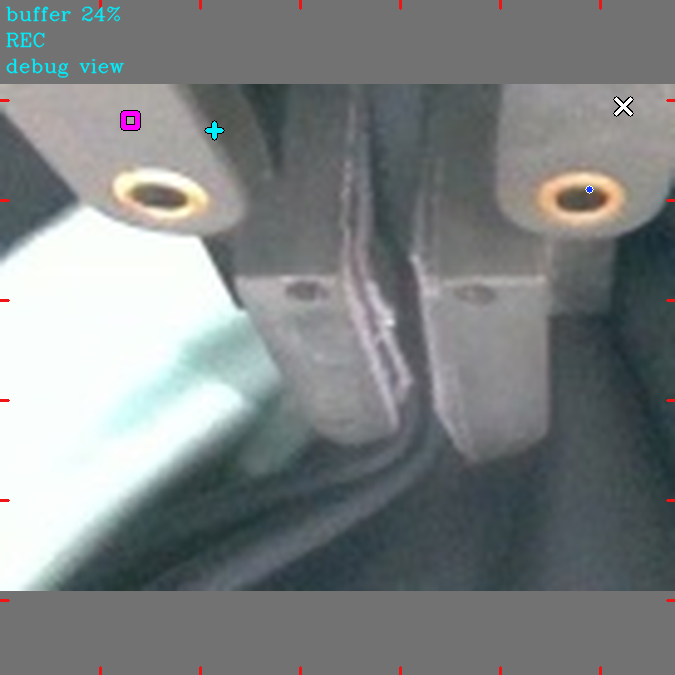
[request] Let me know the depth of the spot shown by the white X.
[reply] Approximately 6.2 centimetres.
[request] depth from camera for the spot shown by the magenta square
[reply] Approximately 6.9 centimetres.
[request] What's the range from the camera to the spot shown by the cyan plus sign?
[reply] Approximately 7.1 centimetres.
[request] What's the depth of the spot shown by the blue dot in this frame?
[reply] Approximately 7.3 centimetres.
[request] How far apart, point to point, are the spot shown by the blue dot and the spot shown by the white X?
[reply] Approximately 1.1 centimetres.
